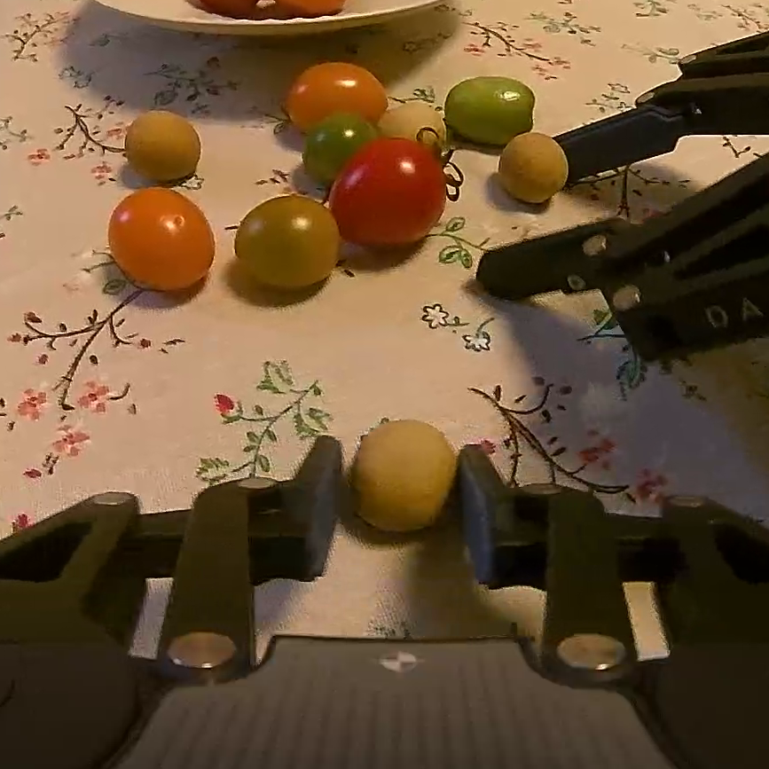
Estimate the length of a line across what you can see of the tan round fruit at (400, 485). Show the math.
Actual span ≈ 2.7 cm
Endpoints: (394, 533), (410, 418)
Apparent span = √((410 − 394)² + (533 − 418)²) = 116 px
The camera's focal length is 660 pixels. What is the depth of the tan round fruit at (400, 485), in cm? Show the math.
Depth = focal length × actual span / apparent span = 660 × 2.7 / 116 = 15.4 cm
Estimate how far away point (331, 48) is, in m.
0.297
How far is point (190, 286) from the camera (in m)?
0.203
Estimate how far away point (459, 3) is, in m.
0.339
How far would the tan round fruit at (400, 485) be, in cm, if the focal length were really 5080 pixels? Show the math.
Depth = focal length × actual span / apparent span = 5080 × 2.7 / 116 = 118.2 cm
